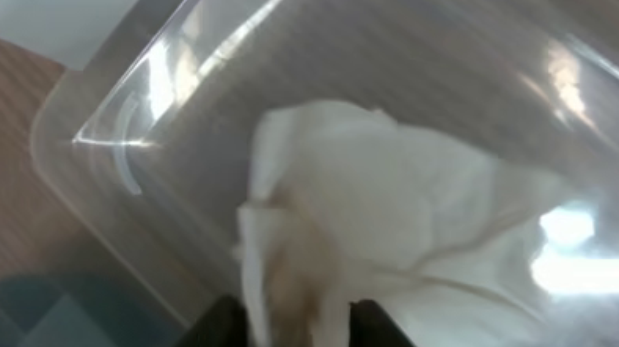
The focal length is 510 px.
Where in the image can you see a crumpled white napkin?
(399, 226)

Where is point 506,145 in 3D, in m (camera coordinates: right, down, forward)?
(0.073, -0.011, 0.190)

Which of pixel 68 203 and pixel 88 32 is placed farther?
pixel 68 203

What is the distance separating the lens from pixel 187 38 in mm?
205

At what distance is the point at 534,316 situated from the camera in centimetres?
18.6

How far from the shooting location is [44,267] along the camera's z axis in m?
0.212

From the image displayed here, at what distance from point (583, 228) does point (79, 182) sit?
0.196 m

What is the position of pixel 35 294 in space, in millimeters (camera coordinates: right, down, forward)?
(-115, 50, 213)

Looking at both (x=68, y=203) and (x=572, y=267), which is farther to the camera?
(x=68, y=203)

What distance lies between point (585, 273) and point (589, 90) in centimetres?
6.6

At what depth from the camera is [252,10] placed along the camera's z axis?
202 mm

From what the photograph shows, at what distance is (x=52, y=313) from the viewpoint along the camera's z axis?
0.212m

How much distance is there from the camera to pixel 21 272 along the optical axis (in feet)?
0.700

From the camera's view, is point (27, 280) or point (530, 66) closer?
point (530, 66)

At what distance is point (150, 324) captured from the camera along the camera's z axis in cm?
20.6

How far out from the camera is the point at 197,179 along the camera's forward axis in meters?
0.205

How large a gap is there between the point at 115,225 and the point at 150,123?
44 millimetres

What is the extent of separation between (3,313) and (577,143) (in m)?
0.240
